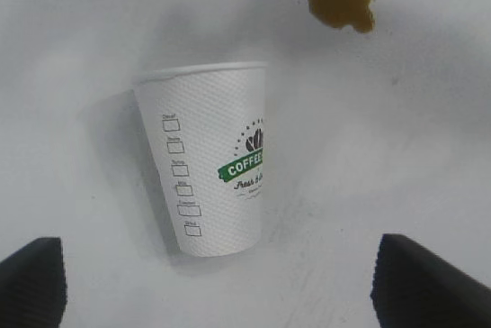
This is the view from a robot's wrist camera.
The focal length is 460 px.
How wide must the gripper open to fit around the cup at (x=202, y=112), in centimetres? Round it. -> 6 centimetres
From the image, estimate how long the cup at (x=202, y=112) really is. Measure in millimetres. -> 112 millimetres
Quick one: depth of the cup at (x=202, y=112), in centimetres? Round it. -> 26 centimetres
